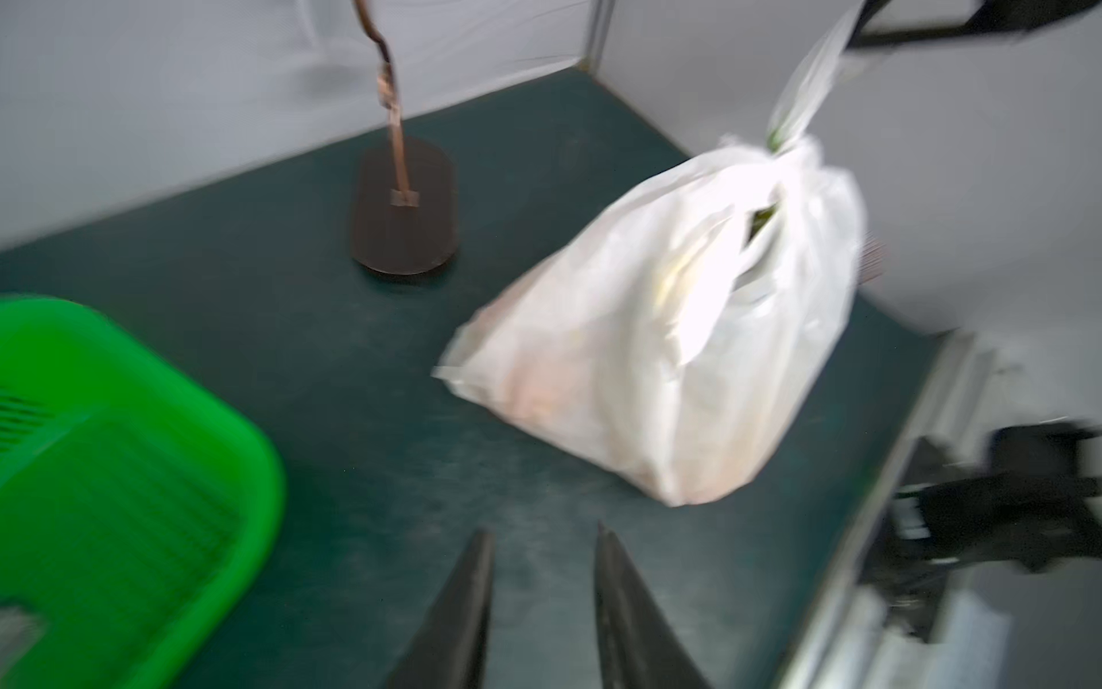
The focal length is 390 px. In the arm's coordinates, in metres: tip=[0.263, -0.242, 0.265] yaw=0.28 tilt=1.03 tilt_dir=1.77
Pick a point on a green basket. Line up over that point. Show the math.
Green basket: pixel (143, 479)
Where the gripper would land: (504, 579)
Offset right in the picture ≈ -0.284 m
Offset up in the picture ≈ 0.062 m
Picture right, in the arm's axes = (cos(yaw), sin(yaw)) = (cos(0.28), sin(0.28)) = (0.961, 0.276)
Picture up, in the arm's axes = (-sin(yaw), cos(yaw)) = (-0.276, 0.961)
Move = offset right · picture right + offset up · picture up = -0.284 · (0.961, 0.276) + 0.062 · (-0.276, 0.961) = (-0.290, -0.019) m
New position = tip + move = (0.263, -0.242) + (-0.290, -0.019) = (-0.027, -0.261) m
Length of the move = √((-0.290)² + (-0.019)²) = 0.291 m
Lined up already (within 0.02 m)? 0.291 ≥ 0.02, so no
